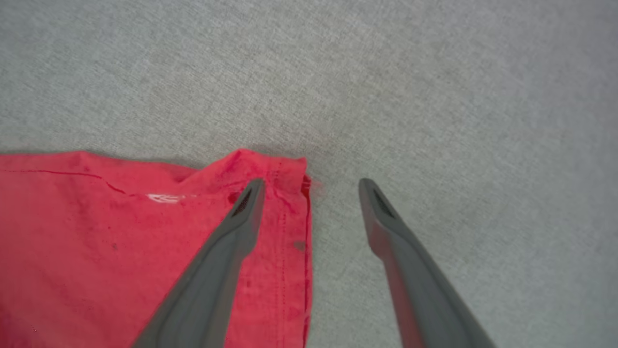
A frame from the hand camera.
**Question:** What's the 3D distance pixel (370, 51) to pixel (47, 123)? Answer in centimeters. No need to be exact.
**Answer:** Around 19cm

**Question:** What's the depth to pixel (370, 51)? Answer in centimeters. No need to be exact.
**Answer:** Around 13cm

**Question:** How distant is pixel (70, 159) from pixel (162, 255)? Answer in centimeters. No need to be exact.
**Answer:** Around 8cm

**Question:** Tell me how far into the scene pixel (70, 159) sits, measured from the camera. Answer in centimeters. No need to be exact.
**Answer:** Around 13cm

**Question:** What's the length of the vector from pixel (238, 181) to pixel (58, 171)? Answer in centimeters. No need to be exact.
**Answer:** Around 11cm

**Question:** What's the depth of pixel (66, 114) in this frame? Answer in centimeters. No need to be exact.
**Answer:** Around 13cm

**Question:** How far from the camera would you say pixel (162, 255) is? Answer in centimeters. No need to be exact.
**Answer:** Around 14cm

